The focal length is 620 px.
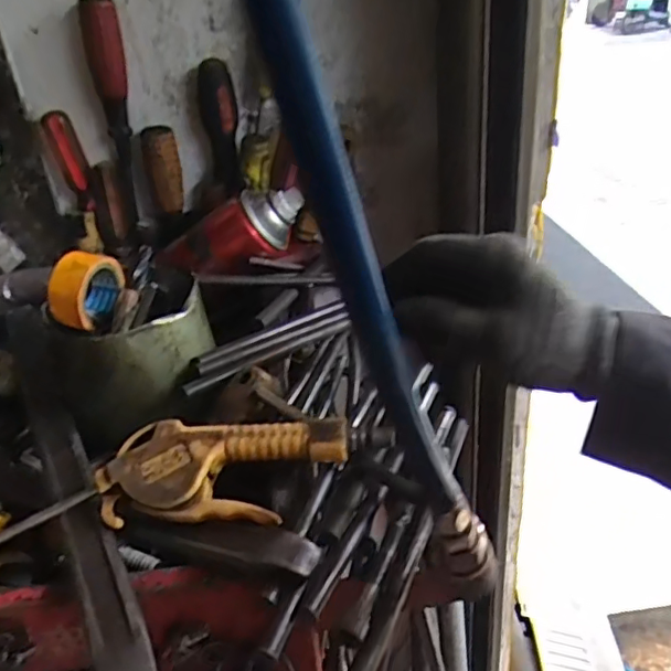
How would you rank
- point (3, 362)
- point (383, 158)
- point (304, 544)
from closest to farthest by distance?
point (304, 544)
point (3, 362)
point (383, 158)

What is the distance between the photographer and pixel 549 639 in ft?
4.117

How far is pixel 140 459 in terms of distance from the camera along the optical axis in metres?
0.329

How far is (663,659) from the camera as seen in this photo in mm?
1451

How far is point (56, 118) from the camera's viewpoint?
0.502 metres

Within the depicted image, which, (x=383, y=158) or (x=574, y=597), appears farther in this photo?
(x=574, y=597)

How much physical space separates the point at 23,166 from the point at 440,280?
1.304 ft

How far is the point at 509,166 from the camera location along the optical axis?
1.586ft

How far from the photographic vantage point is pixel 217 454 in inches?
12.91

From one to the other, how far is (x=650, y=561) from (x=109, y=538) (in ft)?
4.745

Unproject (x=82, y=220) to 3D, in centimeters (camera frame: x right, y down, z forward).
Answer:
(-22.2, -10.1, 54.6)

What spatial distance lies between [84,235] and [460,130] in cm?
34.0

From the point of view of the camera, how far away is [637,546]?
55.39 inches

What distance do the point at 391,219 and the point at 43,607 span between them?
0.431 meters

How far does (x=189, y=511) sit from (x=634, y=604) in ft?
4.833

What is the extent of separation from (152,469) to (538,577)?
1236mm

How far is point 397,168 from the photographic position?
574 millimetres

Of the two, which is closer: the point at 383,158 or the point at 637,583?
the point at 383,158

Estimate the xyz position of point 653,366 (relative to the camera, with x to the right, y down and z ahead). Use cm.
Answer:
(16.7, 1.7, 32.7)

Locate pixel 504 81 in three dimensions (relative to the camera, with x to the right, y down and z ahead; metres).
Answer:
(0.106, -0.160, 0.390)

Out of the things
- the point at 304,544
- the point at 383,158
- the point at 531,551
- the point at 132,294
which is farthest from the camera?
the point at 531,551

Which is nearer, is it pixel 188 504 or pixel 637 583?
pixel 188 504

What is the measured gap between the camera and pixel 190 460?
32.6 centimetres
